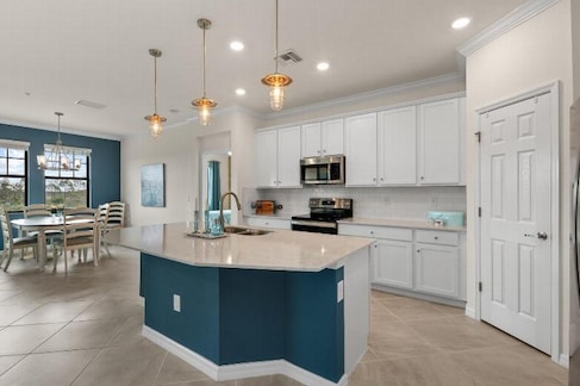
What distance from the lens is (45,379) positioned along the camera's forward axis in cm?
205

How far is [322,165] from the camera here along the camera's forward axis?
4621mm

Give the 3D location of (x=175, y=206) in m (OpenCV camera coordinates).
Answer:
(-2.45, 0.29, 6.50)

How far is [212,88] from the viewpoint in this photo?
14.0 feet

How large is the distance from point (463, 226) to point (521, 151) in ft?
4.16

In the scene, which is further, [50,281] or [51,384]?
[50,281]

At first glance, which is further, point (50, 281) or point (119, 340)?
point (50, 281)

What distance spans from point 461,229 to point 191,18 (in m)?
3.33

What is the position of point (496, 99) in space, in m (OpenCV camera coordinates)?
(1.86, -0.85, 2.81)

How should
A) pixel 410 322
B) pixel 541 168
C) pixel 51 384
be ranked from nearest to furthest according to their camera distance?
pixel 51 384, pixel 541 168, pixel 410 322

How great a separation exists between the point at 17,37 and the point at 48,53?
33 cm

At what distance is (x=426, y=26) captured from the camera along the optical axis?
9.01 ft

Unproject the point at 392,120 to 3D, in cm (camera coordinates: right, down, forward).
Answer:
(133, -94, 402)

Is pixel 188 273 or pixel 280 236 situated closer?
pixel 188 273

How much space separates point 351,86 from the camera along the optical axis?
4.26 meters

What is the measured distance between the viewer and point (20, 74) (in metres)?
3.69

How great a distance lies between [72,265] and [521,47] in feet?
21.9

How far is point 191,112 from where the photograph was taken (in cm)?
551

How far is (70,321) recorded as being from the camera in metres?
2.97

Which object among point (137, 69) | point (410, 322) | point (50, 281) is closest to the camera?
point (410, 322)

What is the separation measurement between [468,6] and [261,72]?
2167 mm

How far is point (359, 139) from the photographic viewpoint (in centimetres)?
432

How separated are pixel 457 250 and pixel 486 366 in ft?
4.25
